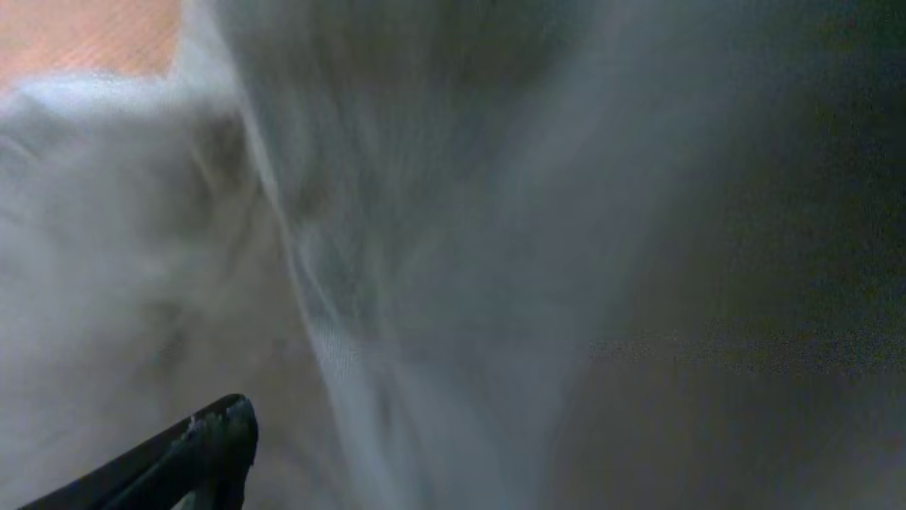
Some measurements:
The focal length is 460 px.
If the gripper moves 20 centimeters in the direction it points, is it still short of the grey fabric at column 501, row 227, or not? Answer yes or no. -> No
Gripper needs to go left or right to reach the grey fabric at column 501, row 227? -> Right.
